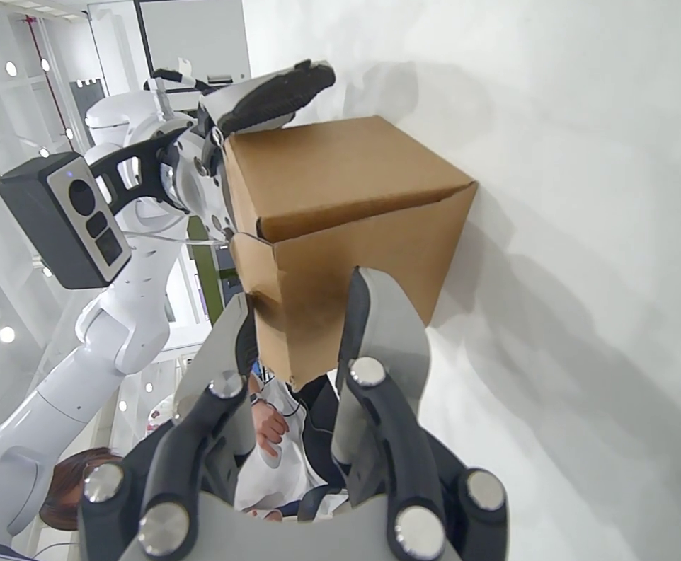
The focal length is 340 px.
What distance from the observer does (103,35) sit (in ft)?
15.092

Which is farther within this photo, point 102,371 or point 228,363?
point 102,371

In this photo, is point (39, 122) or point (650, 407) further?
point (39, 122)

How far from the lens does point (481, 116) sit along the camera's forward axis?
11.8 cm

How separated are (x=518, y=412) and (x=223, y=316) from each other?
0.379 feet

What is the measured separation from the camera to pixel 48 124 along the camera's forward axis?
16.552ft

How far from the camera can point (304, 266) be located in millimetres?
113

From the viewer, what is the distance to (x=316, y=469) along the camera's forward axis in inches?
31.34

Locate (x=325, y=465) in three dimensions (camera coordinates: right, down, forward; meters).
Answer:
(-0.038, 0.435, 0.775)

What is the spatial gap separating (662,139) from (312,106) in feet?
0.793

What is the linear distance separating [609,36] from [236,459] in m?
0.133

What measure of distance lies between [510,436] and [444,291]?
0.218 feet

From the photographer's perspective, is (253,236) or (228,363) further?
(253,236)

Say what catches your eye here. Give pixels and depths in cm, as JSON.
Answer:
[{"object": "carton", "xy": [344, 178], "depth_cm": 12.4}]

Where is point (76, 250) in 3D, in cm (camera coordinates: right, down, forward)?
(-15.1, -1.8, 17.5)

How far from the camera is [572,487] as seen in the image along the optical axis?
0.110 metres

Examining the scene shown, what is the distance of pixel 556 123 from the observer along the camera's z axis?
0.093 metres

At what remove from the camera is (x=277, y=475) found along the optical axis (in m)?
0.806
